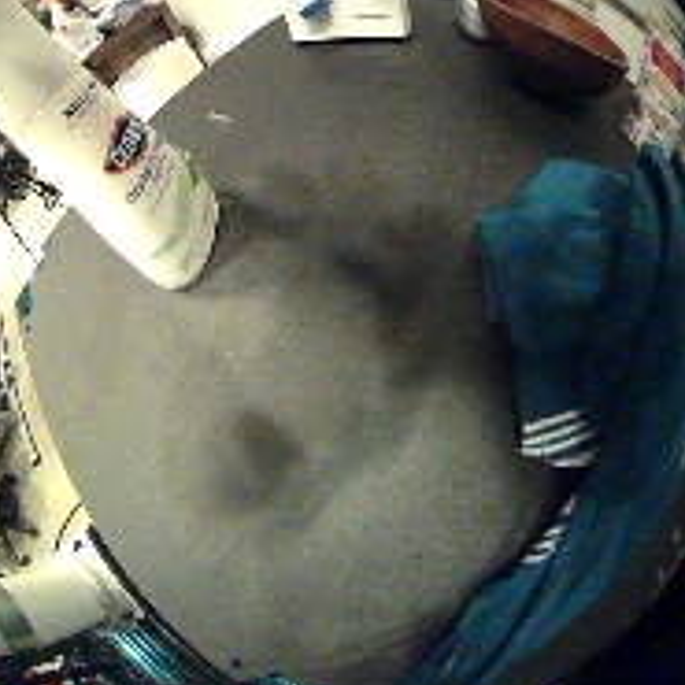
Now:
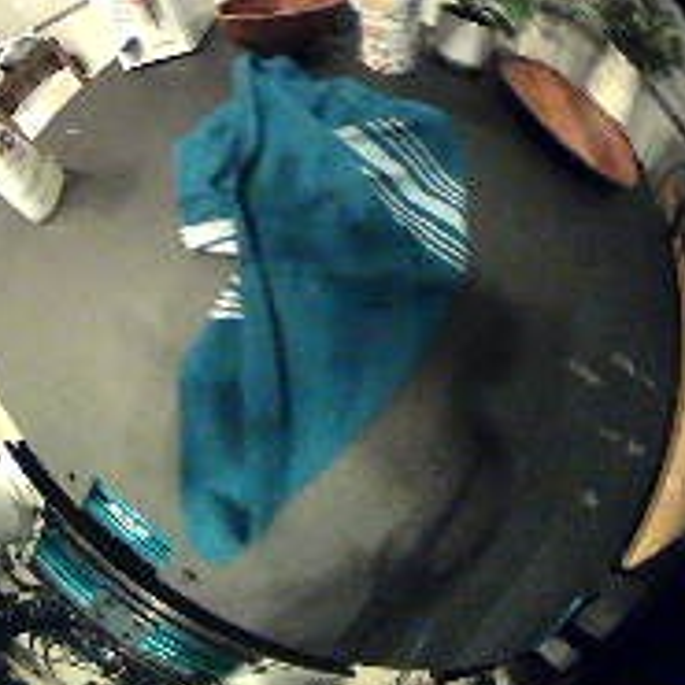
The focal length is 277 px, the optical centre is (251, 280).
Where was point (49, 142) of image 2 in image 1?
[185, 133]
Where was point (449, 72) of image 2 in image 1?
out of view
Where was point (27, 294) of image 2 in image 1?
[157, 412]
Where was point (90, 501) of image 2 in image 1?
[253, 677]
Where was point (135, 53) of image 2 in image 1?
[320, 21]
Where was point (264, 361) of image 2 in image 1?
out of view
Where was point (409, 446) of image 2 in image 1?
out of view
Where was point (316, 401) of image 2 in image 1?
out of view
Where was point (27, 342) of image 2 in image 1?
[161, 498]
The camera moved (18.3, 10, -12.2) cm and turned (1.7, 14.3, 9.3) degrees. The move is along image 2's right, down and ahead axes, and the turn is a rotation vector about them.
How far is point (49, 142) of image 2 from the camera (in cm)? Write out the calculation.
Same point in image 1: (185, 133)
Lens distortion: too large to triangulate
Estimated depth ~ 41.5 cm
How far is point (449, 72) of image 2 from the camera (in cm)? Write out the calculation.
Same point in image 1: out of view, so can't triangulate
Estimated depth ~ 29.1 cm
